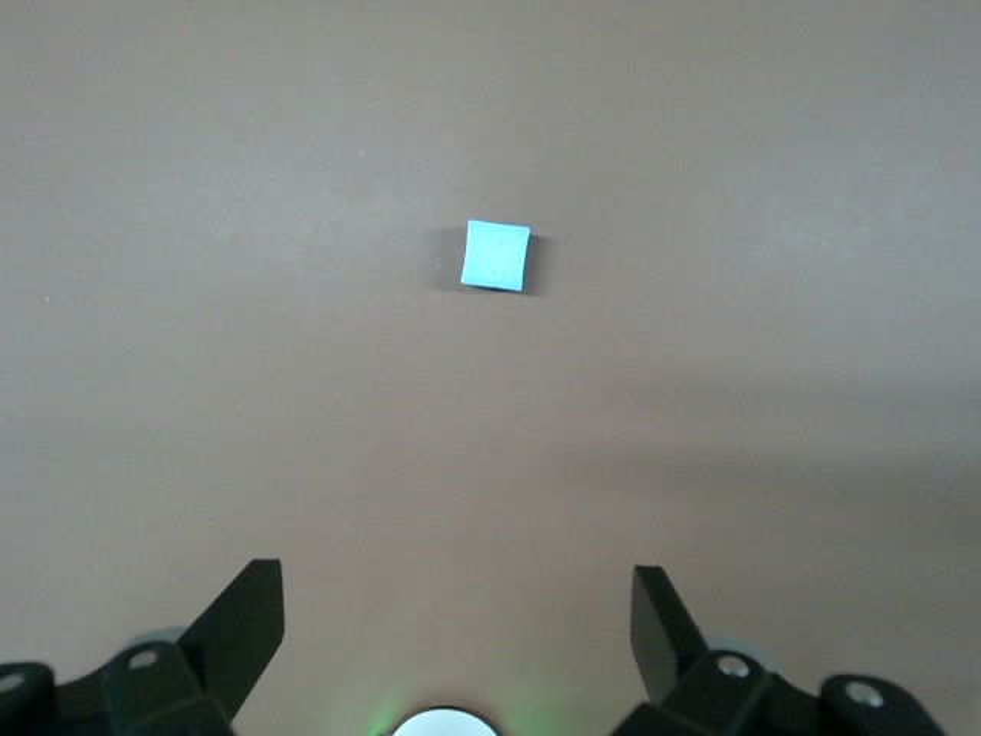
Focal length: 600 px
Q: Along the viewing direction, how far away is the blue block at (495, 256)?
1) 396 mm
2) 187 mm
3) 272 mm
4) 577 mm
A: 4)
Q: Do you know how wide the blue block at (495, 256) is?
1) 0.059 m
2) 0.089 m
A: 1)
